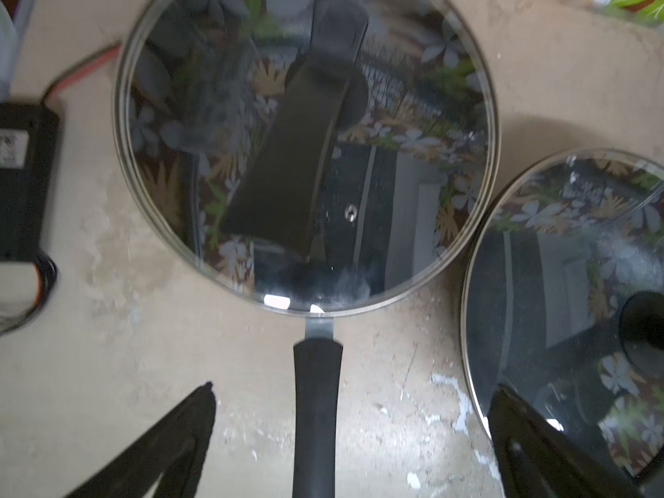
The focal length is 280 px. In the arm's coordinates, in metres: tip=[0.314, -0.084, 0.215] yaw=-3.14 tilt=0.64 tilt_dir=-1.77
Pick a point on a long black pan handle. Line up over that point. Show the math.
Long black pan handle: pixel (317, 353)
Spot straight below the gripper: (331, 341)
Offset right in the image ~ -0.011 m
Offset up in the image ~ -0.008 m
Image right, in the arm's axes = (cos(yaw), sin(yaw)) = (cos(-3.14), sin(-3.14)) = (-1.000, -0.002)
Image up, in the arm's axes = (-sin(yaw), cos(yaw)) = (0.002, -1.000)
Move = offset right * image right + offset up * image up = -0.011 * (-1.000, -0.002) + (-0.008) * (0.002, -1.000) = (0.011, 0.008) m
Goal = tip + move = (0.314, -0.084) + (0.011, 0.008) = (0.325, -0.076) m
Length of the move = sqrt(0.011**2 + 0.008**2) = 0.014 m
Lined up before the move (within 0.02 m)? 0.014 < 0.02, so yes
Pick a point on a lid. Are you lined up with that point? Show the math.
Lid: pixel (306, 127)
Spot straight below the gripper: (331, 341)
Offset right in the image ~ -0.021 m
Offset up in the image ~ 0.116 m
Image right, in the arm's axes = (cos(yaw), sin(yaw)) = (cos(-3.14), sin(-3.14)) = (-1.000, -0.002)
Image up, in the arm's axes = (-sin(yaw), cos(yaw)) = (0.002, -1.000)
Move = offset right * image right + offset up * image up = -0.021 * (-1.000, -0.002) + 0.116 * (0.002, -1.000) = (0.021, -0.116) m
Goal = tip + move = (0.314, -0.084) + (0.021, -0.116) = (0.335, -0.200) m
Length of the move = sqrt(0.021**2 + (-0.116)**2) = 0.118 m
Lined up (within 0.02 m)? 0.118 >= 0.02, so no
